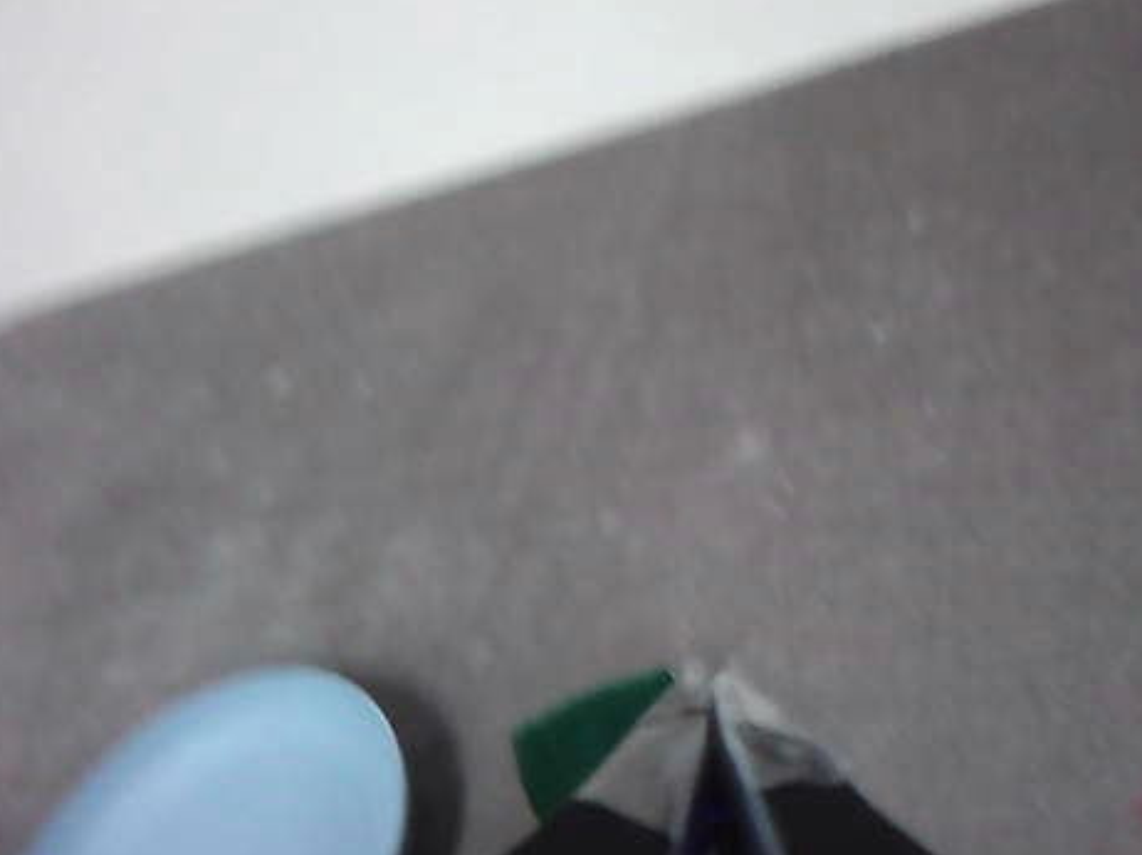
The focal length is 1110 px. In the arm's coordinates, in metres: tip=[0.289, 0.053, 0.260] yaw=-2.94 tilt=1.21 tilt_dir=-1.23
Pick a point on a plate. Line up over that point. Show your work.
Plate: pixel (226, 819)
Going straight down, the gripper lands: below the picture
Error right in the picture ≈ -0.312 m
Error up in the picture ≈ 0.176 m
Picture right, in the arm's axes = (cos(yaw), sin(yaw)) = (cos(-2.94), sin(-2.94)) = (-0.980, -0.200)
Picture up, in the arm's axes = (-sin(yaw), cos(yaw)) = (0.200, -0.980)
Move = error right · picture right + error up · picture up = -0.312 · (-0.980, -0.200) + 0.176 · (0.200, -0.980) = (0.341, -0.110) m
Goal = tip + move = (0.289, 0.053) + (0.341, -0.110) = (0.630, -0.057) m
Distance to move = √(0.341² + (-0.110)²) = 0.358 m
Lined up before the move (within 0.02 m)? 0.358 ≥ 0.02, so no
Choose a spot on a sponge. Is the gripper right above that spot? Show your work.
Sponge: pixel (587, 742)
Going straight down, the gripper lands: below the picture
Error right in the picture ≈ -0.131 m
Error up in the picture ≈ 0.164 m
Picture right, in the arm's axes = (cos(yaw), sin(yaw)) = (cos(-2.94), sin(-2.94)) = (-0.980, -0.200)
Picture up, in the arm's axes = (-sin(yaw), cos(yaw)) = (0.200, -0.980)
Move = error right · picture right + error up · picture up = -0.131 · (-0.980, -0.200) + 0.164 · (0.200, -0.980) = (0.161, -0.135) m
Goal = tip + move = (0.289, 0.053) + (0.161, -0.135) = (0.450, -0.082) m
Distance to move = √(0.161² + (-0.135)²) = 0.210 m
Lined up (within 0.02 m)? 0.210 ≥ 0.02, so no
